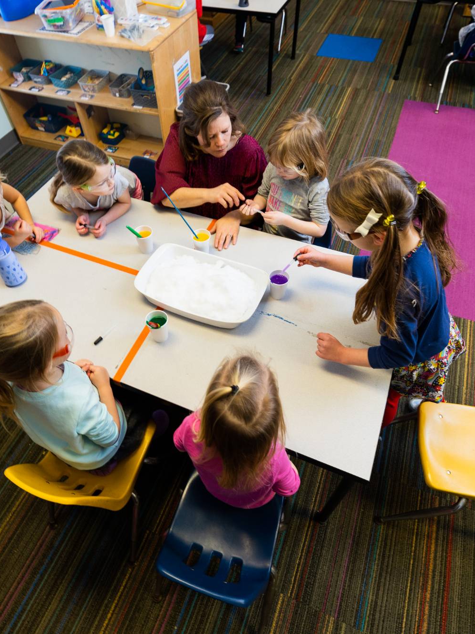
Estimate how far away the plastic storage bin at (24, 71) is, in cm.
352.0
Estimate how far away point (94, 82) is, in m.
3.305
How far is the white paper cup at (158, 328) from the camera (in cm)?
150.7
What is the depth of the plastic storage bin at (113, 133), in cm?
366.2
